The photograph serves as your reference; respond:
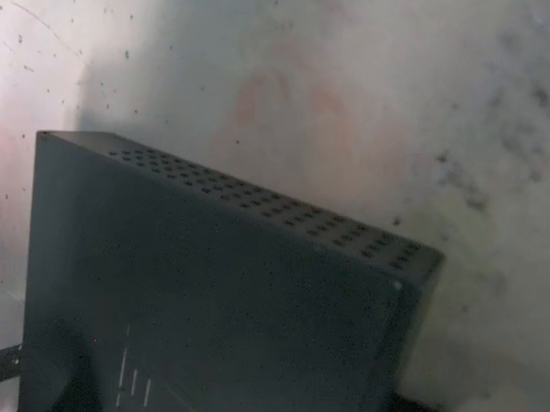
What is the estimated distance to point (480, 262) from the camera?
98 millimetres

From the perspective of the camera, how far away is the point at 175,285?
96mm

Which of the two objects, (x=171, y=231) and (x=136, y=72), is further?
(x=136, y=72)

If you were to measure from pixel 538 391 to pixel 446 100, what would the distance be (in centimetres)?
5.4

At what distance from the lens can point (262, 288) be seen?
0.088m

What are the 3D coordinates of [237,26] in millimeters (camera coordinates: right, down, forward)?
(-10, -42, 112)

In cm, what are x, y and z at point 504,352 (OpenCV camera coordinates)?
(4.2, 2.6, 9.8)

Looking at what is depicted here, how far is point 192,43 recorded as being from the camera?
0.118 meters

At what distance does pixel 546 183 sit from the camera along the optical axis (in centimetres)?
9.2

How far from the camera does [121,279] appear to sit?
10.3cm

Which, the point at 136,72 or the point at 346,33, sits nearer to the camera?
the point at 346,33

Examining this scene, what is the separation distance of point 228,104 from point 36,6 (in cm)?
8.9

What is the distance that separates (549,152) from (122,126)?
104mm

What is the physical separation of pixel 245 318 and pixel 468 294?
44 millimetres

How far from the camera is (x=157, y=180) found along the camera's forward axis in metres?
0.096

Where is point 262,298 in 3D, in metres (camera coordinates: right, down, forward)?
(-0.004, 0.017, 0.088)

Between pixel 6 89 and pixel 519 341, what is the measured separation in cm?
17.7

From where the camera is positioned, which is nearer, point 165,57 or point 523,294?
point 523,294

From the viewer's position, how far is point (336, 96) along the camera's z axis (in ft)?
0.343

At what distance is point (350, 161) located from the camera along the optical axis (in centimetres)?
10.5

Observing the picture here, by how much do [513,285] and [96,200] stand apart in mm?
89
